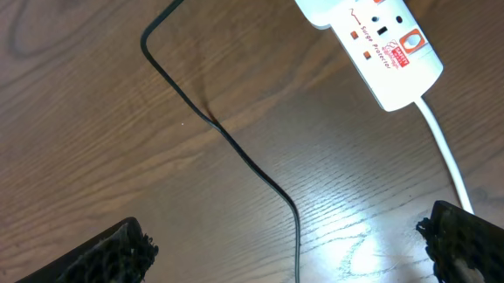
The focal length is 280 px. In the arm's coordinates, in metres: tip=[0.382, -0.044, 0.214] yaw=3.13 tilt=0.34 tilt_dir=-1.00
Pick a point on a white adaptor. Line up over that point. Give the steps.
White adaptor: at (368, 19)
Where the gripper would land: (317, 135)
Error right in the image ≈ 0.045 m
Error up in the image ≈ 0.114 m
Image right, in the arm's axes = (cos(yaw), sin(yaw)) = (cos(3.13), sin(3.13)) = (-1.000, 0.012)
Image up, in the arm's axes = (-sin(yaw), cos(yaw)) = (-0.012, -1.000)
Move = error right × image right + error up × image up = 0.045 × (-1.000, 0.012) + 0.114 × (-0.012, -1.000) = (-0.046, -0.113) m
Goal = tip + move = (0.382, -0.044) + (-0.046, -0.113) = (0.336, -0.157) m
Distance to move = √((-0.046)² + (-0.113)²) = 0.122 m
Lined up to begin with (within 0.02 m)? 0.122 ≥ 0.02, so no
